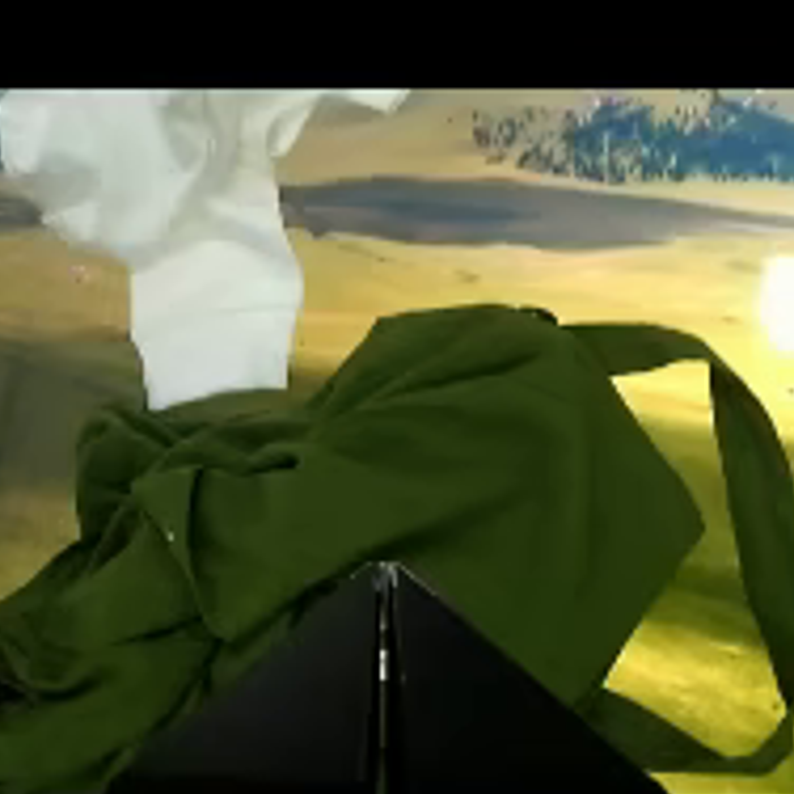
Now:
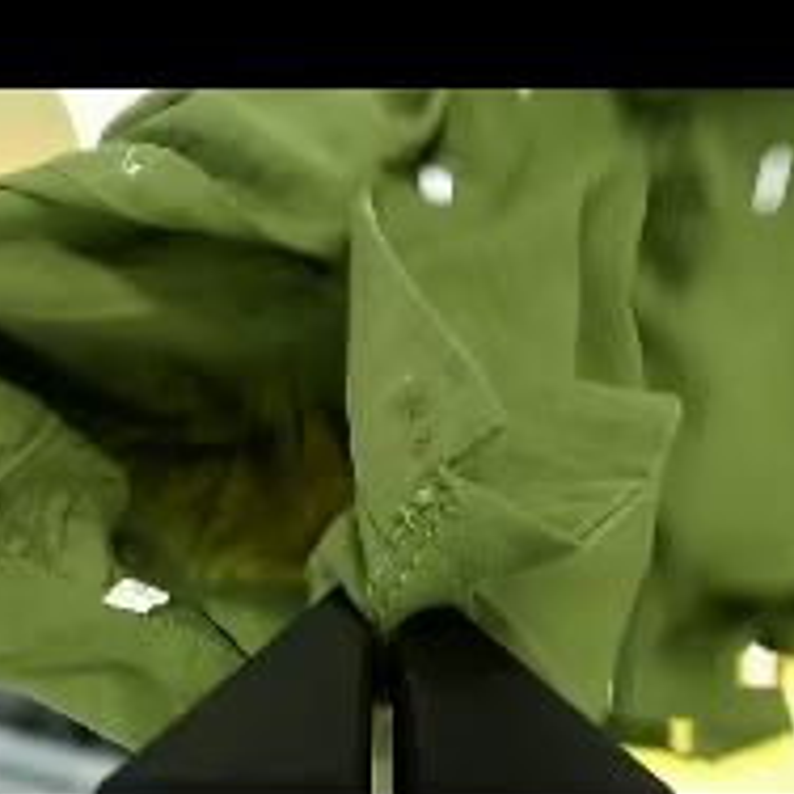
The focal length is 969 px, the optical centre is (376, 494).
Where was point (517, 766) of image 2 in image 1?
on the gripper
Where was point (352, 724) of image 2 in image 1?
on the gripper
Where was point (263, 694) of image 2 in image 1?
on the gripper
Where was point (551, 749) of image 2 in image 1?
on the gripper
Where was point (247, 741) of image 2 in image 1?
on the gripper
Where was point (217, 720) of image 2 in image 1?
on the gripper
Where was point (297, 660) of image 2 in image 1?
on the gripper
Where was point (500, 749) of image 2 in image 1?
on the gripper
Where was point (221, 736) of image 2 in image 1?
on the gripper
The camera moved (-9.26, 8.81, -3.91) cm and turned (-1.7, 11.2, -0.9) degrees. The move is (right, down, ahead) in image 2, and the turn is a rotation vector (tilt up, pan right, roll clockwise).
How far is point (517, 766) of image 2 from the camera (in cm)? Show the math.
Same point in image 1: it moves with the camera, so can't triangulate
Depth by eye ≈ 9.7 cm
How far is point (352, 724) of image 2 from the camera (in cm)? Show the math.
Same point in image 1: it moves with the camera, so can't triangulate
Depth by eye ≈ 11.4 cm
